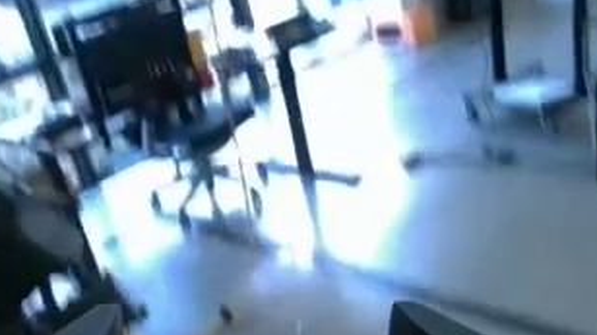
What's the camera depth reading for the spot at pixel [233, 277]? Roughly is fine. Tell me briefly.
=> That's 2.7 metres.
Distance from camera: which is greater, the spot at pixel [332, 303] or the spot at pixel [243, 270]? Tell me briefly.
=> The spot at pixel [243, 270], by depth.
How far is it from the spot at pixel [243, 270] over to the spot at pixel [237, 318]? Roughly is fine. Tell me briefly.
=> 0.4 metres or so.
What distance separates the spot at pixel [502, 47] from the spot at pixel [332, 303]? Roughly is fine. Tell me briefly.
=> roughly 2.3 metres
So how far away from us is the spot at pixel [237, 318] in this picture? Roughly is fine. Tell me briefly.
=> Around 2.4 metres.
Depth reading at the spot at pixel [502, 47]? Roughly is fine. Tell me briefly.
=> The depth is 4.0 metres.
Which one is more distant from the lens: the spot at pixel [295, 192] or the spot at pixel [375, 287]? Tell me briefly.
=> Farther: the spot at pixel [295, 192]
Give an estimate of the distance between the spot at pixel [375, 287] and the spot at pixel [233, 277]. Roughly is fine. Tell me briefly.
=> approx 0.6 metres
